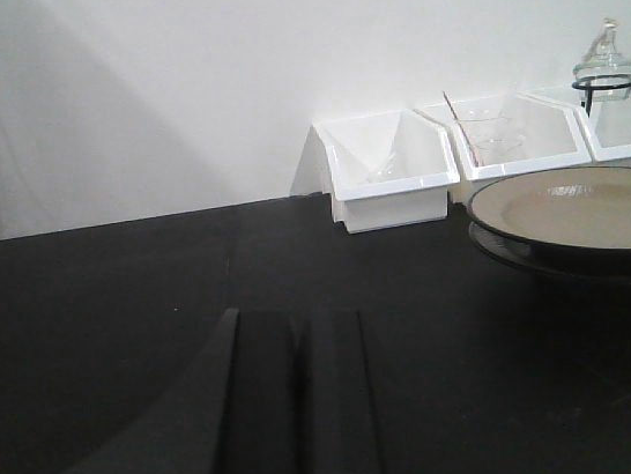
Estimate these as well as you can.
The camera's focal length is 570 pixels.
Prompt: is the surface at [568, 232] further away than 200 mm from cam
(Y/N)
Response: Y.

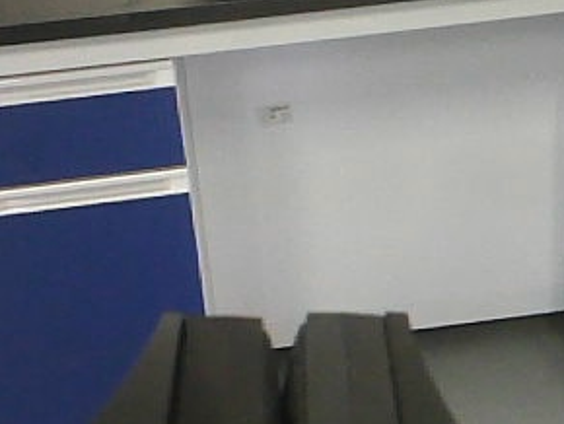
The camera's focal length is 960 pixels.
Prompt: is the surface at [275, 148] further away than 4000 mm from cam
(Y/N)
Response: N.

